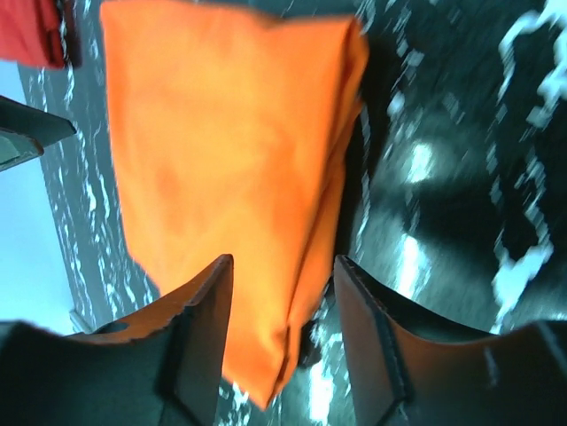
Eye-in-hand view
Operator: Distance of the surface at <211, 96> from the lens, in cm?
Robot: 18.7 cm.
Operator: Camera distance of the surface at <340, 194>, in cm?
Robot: 17.2 cm.
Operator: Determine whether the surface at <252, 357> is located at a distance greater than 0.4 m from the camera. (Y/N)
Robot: N.
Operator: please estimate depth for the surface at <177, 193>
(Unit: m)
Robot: 0.235 m.
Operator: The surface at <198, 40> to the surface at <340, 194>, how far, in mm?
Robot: 114 mm.
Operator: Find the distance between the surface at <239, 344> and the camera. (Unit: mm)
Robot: 231 mm.
